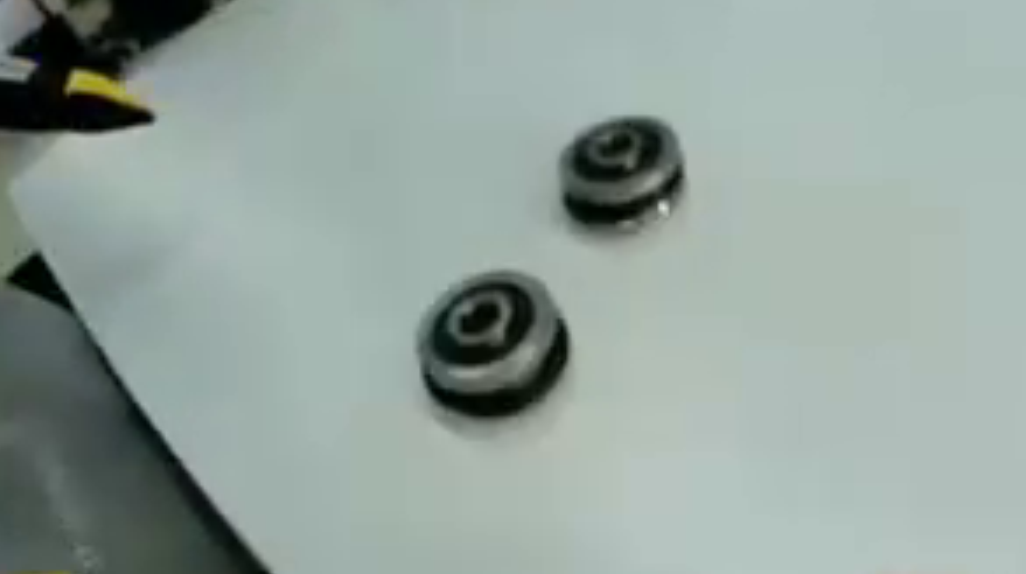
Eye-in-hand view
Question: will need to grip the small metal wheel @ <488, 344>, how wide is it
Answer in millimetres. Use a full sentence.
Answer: The estimated width of the small metal wheel @ <488, 344> is 40mm.

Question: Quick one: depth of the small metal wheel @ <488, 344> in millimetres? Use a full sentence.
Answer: The distance from the camera to the small metal wheel @ <488, 344> comes out to 201mm.

